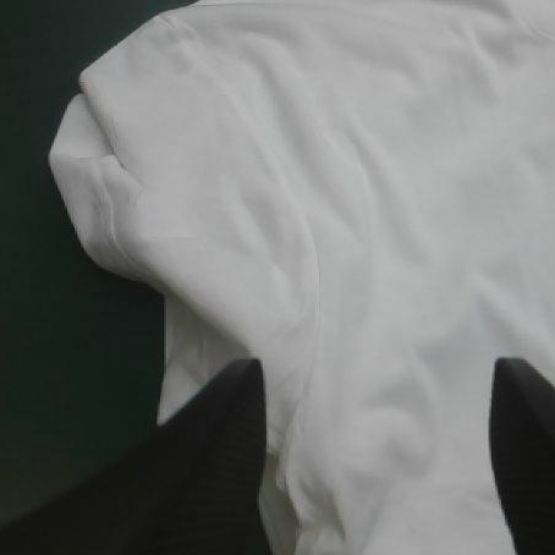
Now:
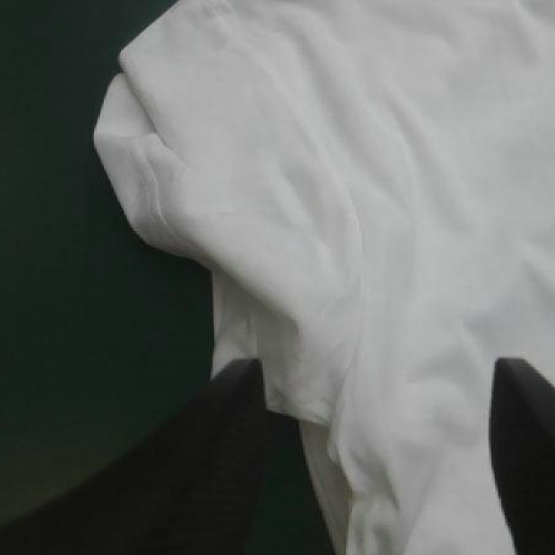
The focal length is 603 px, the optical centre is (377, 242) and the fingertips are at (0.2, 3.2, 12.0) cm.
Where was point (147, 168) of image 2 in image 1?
[103, 190]
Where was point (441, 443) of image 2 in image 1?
[391, 472]
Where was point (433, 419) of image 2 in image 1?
[383, 449]
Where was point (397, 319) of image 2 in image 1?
[351, 348]
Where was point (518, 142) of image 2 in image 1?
[474, 176]
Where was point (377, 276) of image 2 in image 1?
[332, 305]
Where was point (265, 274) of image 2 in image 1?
[219, 301]
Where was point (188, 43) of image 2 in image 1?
[151, 67]
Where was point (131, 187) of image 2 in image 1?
[85, 208]
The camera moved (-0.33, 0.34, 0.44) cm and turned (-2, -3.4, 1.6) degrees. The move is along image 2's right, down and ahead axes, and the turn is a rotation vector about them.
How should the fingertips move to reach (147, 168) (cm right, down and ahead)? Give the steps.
In image 1: (103, 190)
Lens distortion: small, but the shift is too small to rely on once the turn is undone
Depth by eye ≈ 25.6 cm
Right of the camera = (x - centre x) × depth / focal length = (147 - 377) × 25.6 / 603 = -9.8 cm
Down from the camera = (y - centre y) × depth / focal length = (168 - 242) × 25.6 / 603 = -3.1 cm
Offset = (right, down, depth) - fingertips = (-9.8, -3.1, 25.6) - (0.2, 3.2, 12.0) = (-10.0, -6.3, 13.6) cm
If I closed now, would that point be between the fingertips? no
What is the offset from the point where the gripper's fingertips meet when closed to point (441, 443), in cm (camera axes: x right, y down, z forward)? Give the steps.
In image 1: (391, 472)
Lens distortion: small
With the camera's turn undone = (391, 472) rotated by (2, 3.4, -1.6) degrees = (433, 448)
Parallax in x = 433 - 441 = -8 px, too small to triangulate
Depth by eye ≈ 25.1 cm
Right of the camera = (x - centre x) × depth / focal length = (441 - 377) × 25.1 / 603 = 2.7 cm
Down from the camera = (y - centre y) × depth / focal length = (443 - 242) × 25.1 / 603 = 8.4 cm
Offset = (right, down, depth) - fingertips = (2.7, 8.4, 25.1) - (0.2, 3.2, 12.0) = (2.5, 5.2, 13.1) cm
If I closed now, would that point be between the fingertips? no
